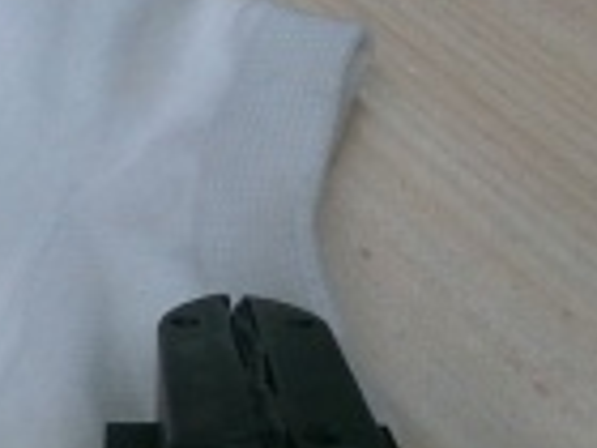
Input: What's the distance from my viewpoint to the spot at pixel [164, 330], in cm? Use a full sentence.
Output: The spot at pixel [164, 330] lies at roughly 9.0 cm from the camera.
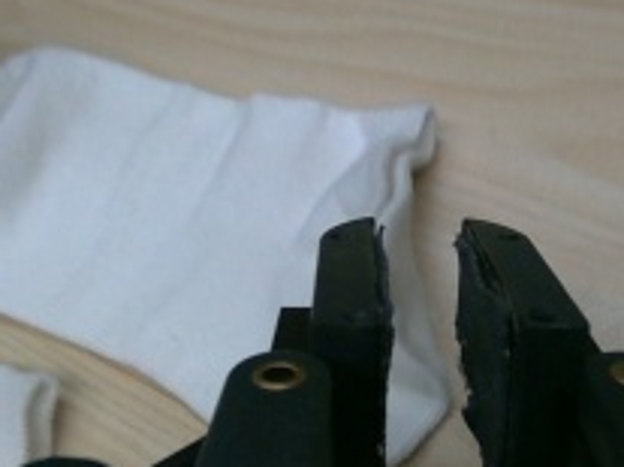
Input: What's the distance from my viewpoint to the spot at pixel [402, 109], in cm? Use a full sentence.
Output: The spot at pixel [402, 109] lies at roughly 16.8 cm from the camera.
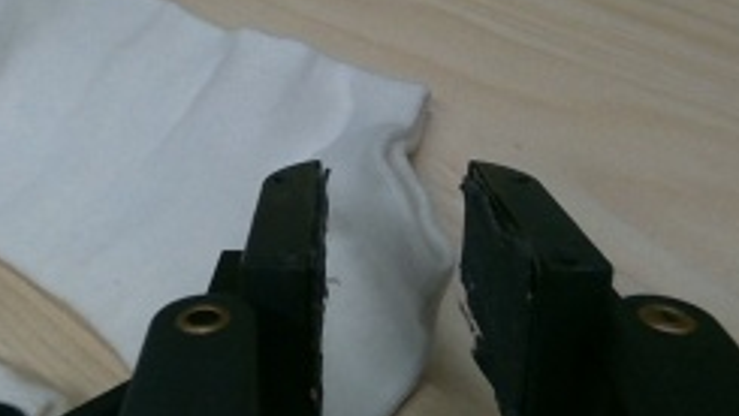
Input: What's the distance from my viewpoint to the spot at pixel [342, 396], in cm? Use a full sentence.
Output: The spot at pixel [342, 396] lies at roughly 11.8 cm from the camera.
